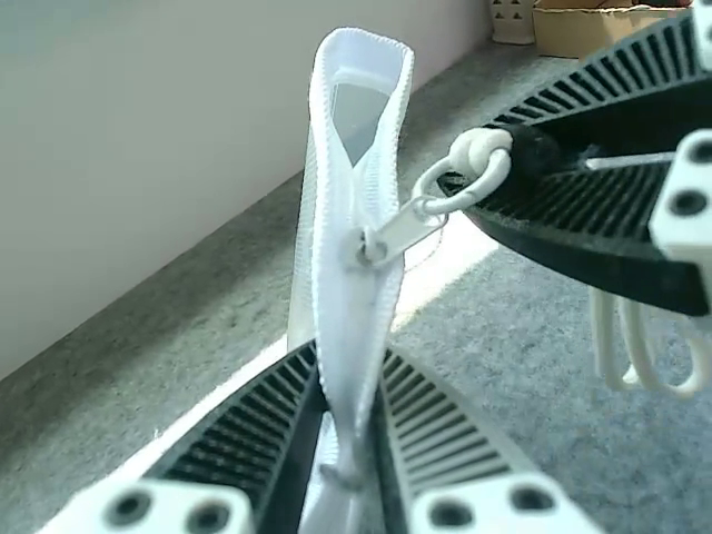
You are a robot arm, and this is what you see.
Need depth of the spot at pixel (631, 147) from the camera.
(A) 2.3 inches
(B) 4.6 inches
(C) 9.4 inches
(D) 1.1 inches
(B)
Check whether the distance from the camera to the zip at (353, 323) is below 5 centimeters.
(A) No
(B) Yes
(A)
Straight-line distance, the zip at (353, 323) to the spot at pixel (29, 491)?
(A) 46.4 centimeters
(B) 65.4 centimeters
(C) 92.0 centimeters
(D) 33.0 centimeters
(D)
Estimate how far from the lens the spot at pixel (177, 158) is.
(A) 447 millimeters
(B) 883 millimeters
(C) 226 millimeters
(A)
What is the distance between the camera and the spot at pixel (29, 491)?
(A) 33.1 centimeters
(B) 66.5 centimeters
(A)
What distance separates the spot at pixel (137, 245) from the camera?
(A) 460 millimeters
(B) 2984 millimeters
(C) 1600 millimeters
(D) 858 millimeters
(A)
